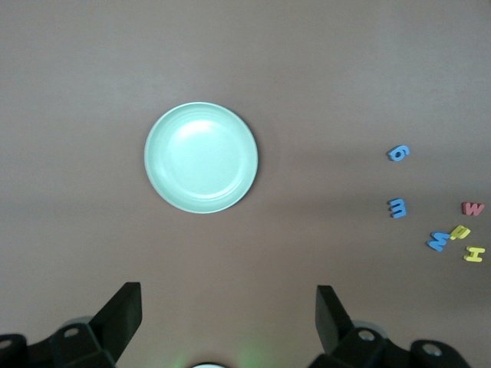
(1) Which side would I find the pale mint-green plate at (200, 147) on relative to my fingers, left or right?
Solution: Easy: left.
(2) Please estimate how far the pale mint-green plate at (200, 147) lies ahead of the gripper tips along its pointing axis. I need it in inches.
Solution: Something like 15.4in.
